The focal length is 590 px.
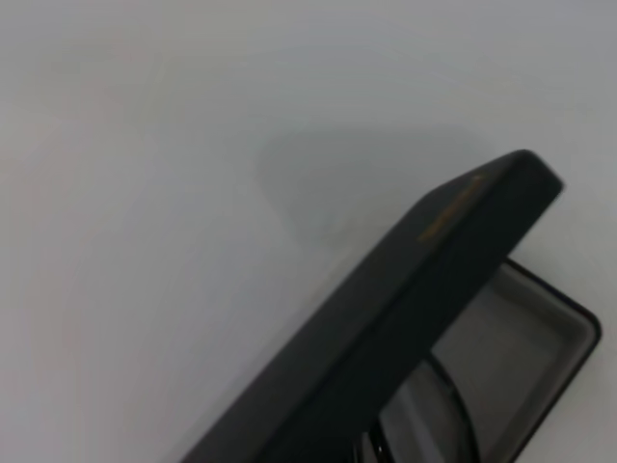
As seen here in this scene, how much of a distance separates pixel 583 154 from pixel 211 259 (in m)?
0.17

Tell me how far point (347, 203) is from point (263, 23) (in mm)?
115

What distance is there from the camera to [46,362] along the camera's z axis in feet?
0.77

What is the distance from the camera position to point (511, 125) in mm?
270

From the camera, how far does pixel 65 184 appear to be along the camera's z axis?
0.885 feet

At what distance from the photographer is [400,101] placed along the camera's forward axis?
280 mm

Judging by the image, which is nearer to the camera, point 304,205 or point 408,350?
point 408,350

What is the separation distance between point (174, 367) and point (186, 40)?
6.68 inches

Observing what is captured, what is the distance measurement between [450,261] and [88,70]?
0.22 m

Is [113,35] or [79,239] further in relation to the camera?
[113,35]

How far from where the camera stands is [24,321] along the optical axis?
0.24 m

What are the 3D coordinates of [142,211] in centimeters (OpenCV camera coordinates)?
(-7.1, -1.0, 26.1)

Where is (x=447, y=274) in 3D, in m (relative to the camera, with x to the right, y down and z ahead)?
(0.041, 0.011, 0.165)

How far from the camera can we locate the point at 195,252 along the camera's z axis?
0.824 feet

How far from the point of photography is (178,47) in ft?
0.99

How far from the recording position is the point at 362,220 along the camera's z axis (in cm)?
25.3

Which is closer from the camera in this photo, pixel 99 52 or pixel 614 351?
pixel 614 351

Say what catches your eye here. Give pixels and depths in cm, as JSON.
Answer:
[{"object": "case lid", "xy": [404, 289], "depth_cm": 16.1}]
